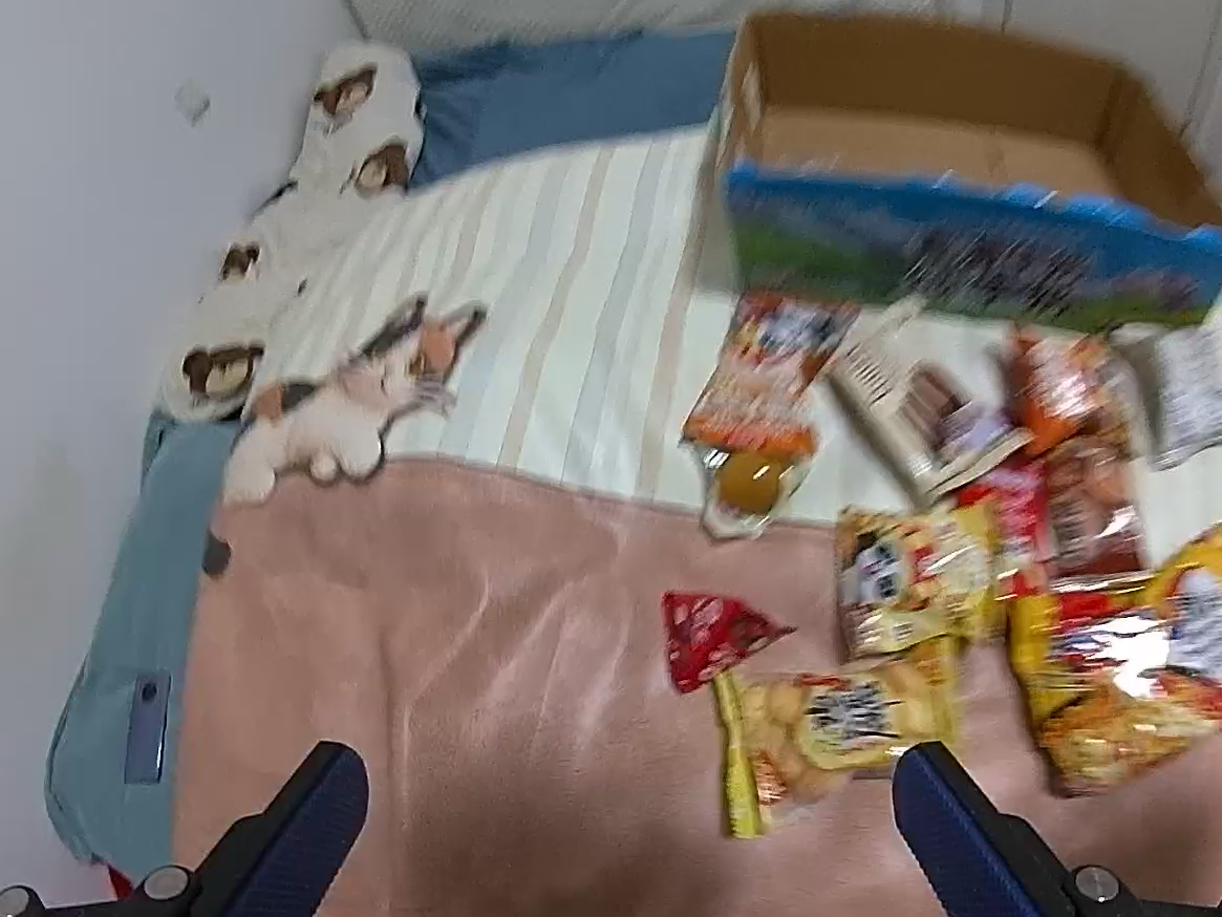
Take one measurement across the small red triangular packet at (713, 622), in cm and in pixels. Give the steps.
Actual span ≈ 4.2 cm
Edge pixels: (694, 591), (738, 664)
Span in the image = sqrt((738 - 694)^2 + (664 - 591)^2) = 85 px
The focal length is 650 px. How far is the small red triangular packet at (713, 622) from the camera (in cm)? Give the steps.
Distance = focal length * actual span / span in the image = 650 * 4.2 / 85 = 32.1 cm
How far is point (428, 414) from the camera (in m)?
0.378
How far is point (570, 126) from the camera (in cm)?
108.6
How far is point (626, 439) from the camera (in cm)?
35.1
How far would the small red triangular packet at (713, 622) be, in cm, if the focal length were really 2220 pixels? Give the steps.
Distance = focal length * actual span / span in the image = 2220 * 4.2 / 85 = 109.7 cm
